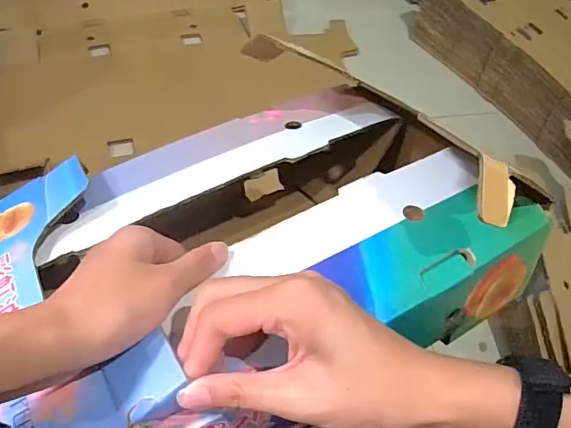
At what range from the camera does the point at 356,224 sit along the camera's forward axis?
0.322 metres

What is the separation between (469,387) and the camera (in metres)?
0.208

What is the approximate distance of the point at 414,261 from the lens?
30.1 centimetres

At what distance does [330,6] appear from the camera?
1.145 metres

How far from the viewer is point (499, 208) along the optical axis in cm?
27.6

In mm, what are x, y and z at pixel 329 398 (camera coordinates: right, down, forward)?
(21, 78, 208)

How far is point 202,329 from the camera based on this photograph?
0.222 metres

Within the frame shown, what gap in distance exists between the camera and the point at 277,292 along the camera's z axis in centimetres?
21.6

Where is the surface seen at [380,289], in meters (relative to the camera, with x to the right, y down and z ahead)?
(0.054, 0.041, 0.285)

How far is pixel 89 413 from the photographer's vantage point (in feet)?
0.735

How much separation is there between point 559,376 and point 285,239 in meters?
0.179

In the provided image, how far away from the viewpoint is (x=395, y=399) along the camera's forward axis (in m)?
0.209

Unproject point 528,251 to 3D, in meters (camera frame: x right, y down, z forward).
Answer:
(0.179, 0.020, 0.342)
